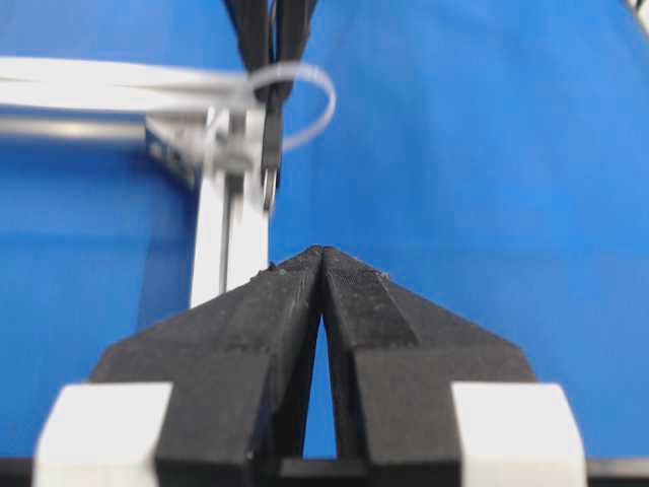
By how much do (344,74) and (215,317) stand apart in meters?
0.317

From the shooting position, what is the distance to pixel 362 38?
1.362 feet

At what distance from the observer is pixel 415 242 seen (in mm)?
310

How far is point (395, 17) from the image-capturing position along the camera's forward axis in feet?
1.428

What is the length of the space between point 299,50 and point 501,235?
135 millimetres

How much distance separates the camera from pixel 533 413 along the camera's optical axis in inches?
2.56

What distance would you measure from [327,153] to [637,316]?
0.557 feet

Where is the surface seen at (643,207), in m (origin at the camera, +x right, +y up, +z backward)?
(0.177, 0.017, -0.344)

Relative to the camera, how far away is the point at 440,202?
0.329m

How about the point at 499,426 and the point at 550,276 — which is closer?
the point at 499,426

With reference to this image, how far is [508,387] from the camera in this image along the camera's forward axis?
0.069 meters

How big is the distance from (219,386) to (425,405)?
0.072ft

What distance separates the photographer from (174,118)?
0.312 metres

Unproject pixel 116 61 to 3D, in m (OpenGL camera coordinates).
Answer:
(-0.113, 0.102, -0.370)

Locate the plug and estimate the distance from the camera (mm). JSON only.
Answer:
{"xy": [271, 152], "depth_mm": 246}

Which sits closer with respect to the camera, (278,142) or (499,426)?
(499,426)

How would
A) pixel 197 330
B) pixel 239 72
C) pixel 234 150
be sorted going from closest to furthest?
pixel 197 330 < pixel 234 150 < pixel 239 72

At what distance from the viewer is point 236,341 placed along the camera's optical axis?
0.267ft
